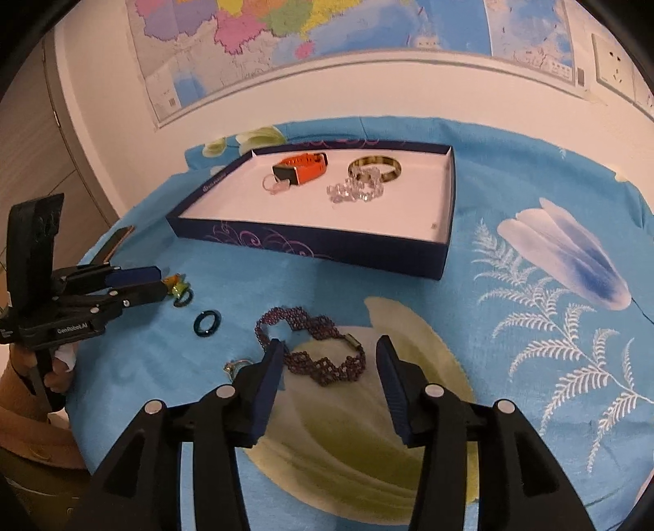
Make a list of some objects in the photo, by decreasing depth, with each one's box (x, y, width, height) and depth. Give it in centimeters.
1. orange smartwatch: [272, 153, 55, 32], 26.6 cm
2. gold ring: [348, 156, 54, 27], 24.7 cm
3. clear crystal bracelet: [327, 167, 57, 36], 23.9 cm
4. shallow white box: [167, 140, 288, 139], 19.4 cm
5. black ring: [173, 287, 21, 21], 18.9 cm
6. dark red beaded bracelet: [255, 307, 111, 79], 13.1 cm

